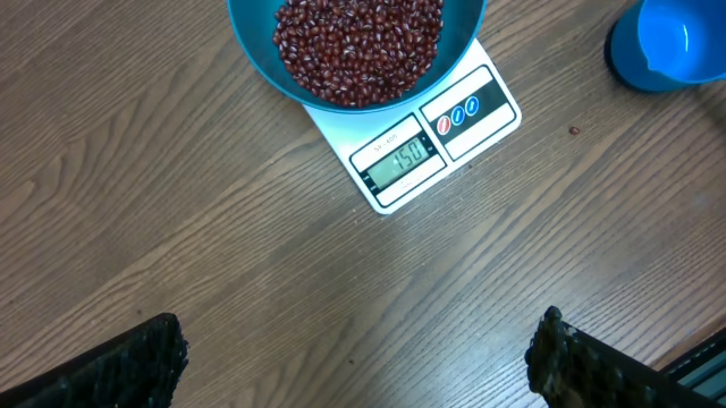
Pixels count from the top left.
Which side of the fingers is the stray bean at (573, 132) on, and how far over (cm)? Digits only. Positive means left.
-18.9
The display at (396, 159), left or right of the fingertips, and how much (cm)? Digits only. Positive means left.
-2.8
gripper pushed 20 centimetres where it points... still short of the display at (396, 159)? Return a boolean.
true
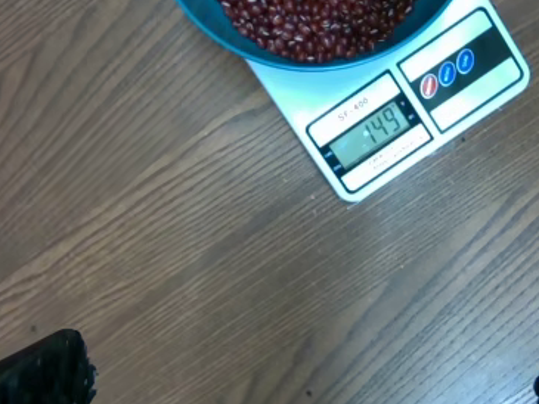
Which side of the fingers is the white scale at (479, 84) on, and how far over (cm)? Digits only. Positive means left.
-10.3
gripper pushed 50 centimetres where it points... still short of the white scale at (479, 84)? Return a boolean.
false
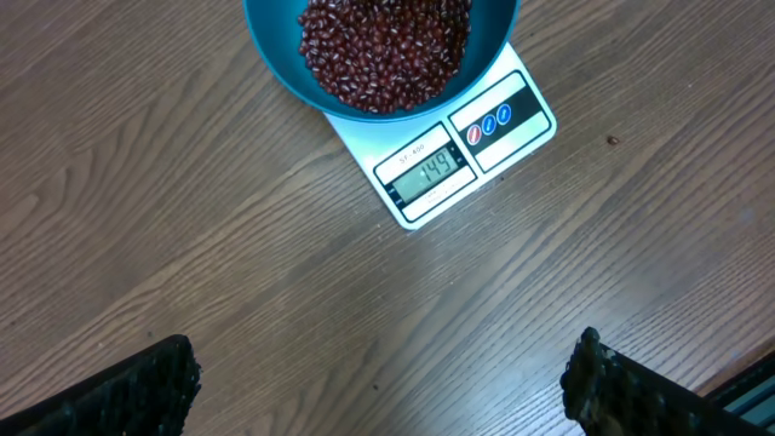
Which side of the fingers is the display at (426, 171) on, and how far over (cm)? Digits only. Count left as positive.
-3.1
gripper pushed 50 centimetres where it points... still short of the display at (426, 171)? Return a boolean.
false
